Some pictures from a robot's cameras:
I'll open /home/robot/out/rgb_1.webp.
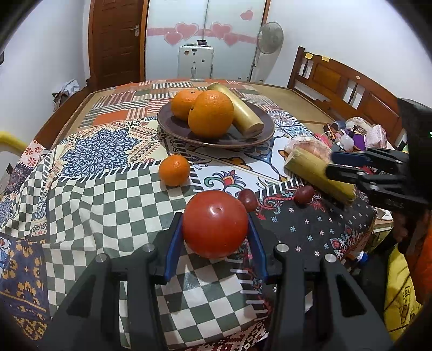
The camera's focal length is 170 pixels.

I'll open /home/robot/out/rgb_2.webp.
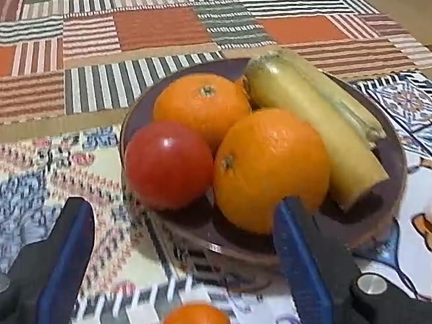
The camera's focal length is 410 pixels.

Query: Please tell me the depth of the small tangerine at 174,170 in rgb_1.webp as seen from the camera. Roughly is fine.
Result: around 16 cm
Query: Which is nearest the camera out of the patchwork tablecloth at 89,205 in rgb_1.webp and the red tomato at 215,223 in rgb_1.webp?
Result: the red tomato
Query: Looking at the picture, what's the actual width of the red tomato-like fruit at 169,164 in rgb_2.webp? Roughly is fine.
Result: around 5 cm
